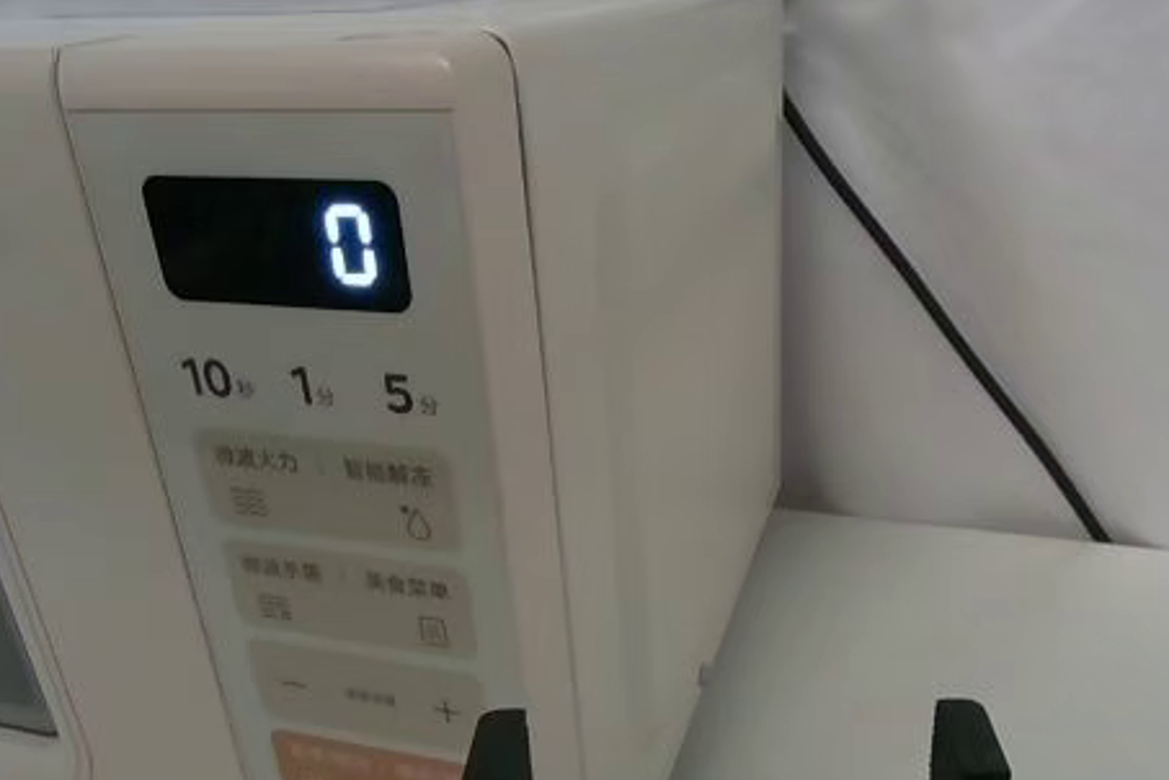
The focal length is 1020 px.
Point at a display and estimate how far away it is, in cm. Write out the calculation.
Location: (238, 238)
Endpoints: (276, 302), (280, 178)
Size in pixels = √((280 - 276)² + (302 - 178)²) = 124 px
Real size ≈ 2.4 cm
Depth = focal length · real size / size in pixels = 1020 · 2.4 / 124 = 19.7 cm
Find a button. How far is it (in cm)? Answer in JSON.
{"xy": [341, 690], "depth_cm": 22.9}
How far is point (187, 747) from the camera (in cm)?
25.3
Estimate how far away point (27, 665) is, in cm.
26.4
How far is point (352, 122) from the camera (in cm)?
17.1
